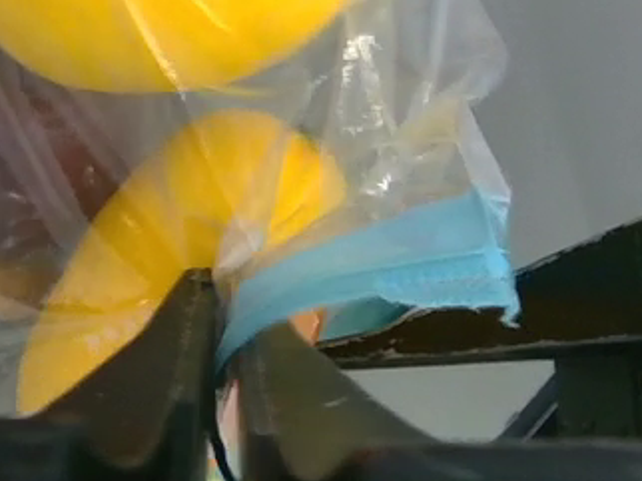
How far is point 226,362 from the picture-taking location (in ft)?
0.37

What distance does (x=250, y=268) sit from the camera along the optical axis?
12.4 cm

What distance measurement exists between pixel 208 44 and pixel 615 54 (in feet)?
0.97

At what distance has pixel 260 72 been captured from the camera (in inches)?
5.57

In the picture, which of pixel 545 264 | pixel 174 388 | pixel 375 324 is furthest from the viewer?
pixel 375 324

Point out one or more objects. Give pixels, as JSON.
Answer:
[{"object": "clear crinkly plastic zip-top bag", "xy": [417, 38]}]

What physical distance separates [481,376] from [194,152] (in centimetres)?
25.5

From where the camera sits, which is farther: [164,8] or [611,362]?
[611,362]

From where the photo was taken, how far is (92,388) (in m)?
0.09

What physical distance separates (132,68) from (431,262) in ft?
0.20

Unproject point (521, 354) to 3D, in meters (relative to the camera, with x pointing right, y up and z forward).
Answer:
(0.041, -0.023, 0.169)

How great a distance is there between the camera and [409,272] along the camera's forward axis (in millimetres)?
133

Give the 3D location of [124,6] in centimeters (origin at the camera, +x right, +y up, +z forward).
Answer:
(-3.3, 3.9, 12.5)

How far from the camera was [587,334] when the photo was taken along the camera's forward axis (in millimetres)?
153

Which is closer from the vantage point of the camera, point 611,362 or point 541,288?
point 541,288

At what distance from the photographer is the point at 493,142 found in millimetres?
334

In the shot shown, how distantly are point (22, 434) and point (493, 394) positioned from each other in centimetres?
34.6

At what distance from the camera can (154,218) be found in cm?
13.2
